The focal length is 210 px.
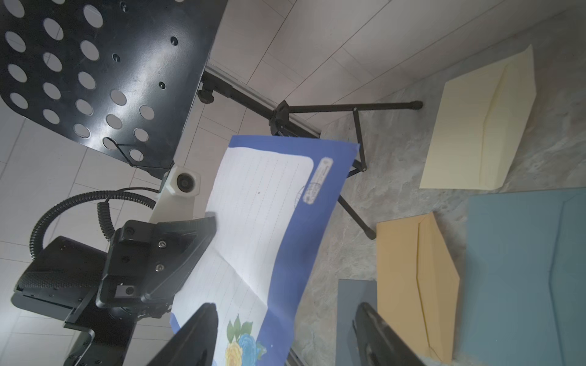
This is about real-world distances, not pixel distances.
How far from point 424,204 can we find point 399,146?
0.503ft

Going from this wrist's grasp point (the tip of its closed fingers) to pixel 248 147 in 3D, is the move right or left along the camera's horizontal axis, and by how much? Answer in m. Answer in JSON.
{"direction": "left", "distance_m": 0.032}

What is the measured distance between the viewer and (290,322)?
11.1 cm

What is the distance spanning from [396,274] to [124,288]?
1.427 ft

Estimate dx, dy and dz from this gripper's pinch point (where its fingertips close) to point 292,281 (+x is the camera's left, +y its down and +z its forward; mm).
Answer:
(-4, -4, 21)

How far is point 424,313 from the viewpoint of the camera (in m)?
0.347

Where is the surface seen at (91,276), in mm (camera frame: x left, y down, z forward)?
(216, 86, 230)

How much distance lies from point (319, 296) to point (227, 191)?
1.595ft

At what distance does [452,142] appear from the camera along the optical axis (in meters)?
0.387

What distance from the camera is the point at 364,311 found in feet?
0.279

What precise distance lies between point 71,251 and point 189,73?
0.893 feet

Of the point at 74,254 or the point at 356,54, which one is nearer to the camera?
the point at 74,254

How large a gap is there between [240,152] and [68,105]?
367mm

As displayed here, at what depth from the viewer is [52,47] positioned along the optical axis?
0.987ft

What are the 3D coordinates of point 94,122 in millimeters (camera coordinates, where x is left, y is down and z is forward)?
(329, -117, 356)

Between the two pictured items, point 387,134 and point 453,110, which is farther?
point 387,134

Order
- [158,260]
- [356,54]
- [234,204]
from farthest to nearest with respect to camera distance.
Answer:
[356,54] → [158,260] → [234,204]

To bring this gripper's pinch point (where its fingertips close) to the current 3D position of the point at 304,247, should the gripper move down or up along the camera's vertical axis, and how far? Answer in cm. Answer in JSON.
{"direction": "up", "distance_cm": 2.2}

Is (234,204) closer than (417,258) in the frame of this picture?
Yes

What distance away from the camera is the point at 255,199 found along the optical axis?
0.160 meters

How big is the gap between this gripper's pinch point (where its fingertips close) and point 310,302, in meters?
0.562

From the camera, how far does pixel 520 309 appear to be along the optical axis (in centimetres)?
26.0

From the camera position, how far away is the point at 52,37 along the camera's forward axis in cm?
29.5

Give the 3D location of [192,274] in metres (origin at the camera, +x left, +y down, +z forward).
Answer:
(0.088, 0.071, 0.197)

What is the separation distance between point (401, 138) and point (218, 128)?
56.3 cm

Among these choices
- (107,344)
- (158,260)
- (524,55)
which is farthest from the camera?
(524,55)

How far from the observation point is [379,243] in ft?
1.507
